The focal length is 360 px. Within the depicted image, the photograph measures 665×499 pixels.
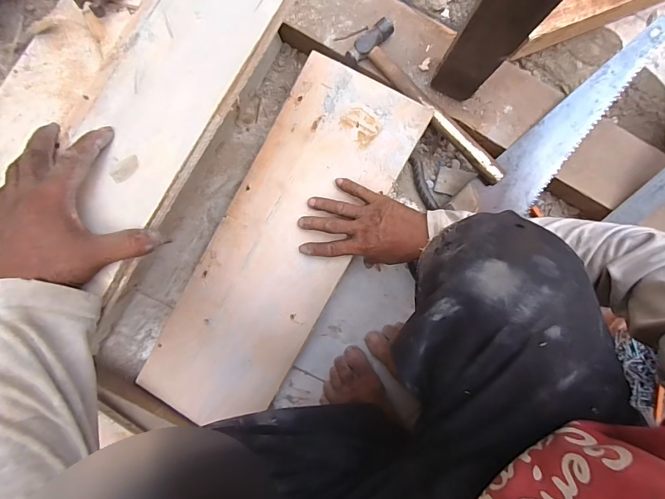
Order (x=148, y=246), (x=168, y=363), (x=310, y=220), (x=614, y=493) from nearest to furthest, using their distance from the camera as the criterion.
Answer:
(x=614, y=493), (x=148, y=246), (x=310, y=220), (x=168, y=363)

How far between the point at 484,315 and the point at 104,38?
0.582 m

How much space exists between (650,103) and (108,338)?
3.296ft

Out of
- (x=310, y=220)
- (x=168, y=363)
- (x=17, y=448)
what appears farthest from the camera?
(x=168, y=363)

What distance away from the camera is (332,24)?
0.526 meters

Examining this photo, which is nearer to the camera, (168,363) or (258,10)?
(258,10)

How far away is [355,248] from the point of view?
0.481m

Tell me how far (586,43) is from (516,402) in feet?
2.171

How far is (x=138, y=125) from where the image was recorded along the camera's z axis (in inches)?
13.60

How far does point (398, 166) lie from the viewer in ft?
1.662

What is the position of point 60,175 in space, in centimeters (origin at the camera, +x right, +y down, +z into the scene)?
(-23.6, -6.4, 30.8)

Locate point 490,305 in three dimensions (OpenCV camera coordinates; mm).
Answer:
(101, 36, 226)

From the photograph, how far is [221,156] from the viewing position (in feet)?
1.893

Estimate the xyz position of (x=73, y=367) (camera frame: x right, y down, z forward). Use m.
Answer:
(-0.213, 0.097, 0.292)

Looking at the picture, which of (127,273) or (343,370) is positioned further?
(343,370)

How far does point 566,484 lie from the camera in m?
0.220

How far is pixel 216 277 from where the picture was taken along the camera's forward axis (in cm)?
53.8

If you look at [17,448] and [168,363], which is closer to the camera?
[17,448]

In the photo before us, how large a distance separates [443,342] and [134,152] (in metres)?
0.328

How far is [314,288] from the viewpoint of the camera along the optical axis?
52.1 cm

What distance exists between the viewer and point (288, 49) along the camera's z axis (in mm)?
574

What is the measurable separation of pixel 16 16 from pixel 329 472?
78.1 cm

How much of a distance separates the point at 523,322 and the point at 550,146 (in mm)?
419
